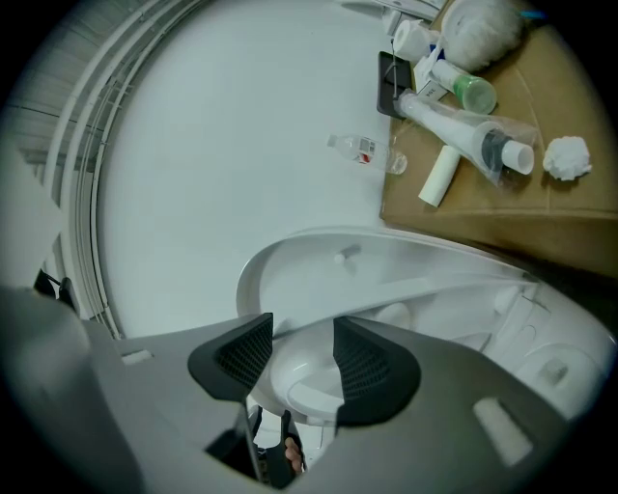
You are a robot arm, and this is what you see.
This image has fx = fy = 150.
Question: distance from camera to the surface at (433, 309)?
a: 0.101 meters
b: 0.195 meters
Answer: b

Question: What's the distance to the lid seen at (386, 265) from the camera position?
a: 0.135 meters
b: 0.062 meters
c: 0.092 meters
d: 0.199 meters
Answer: d

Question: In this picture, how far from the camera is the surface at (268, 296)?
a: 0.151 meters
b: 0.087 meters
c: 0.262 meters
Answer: c

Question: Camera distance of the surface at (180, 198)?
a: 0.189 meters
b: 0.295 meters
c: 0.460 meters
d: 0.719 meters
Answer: c

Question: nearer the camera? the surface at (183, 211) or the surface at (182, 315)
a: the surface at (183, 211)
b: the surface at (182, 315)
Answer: a

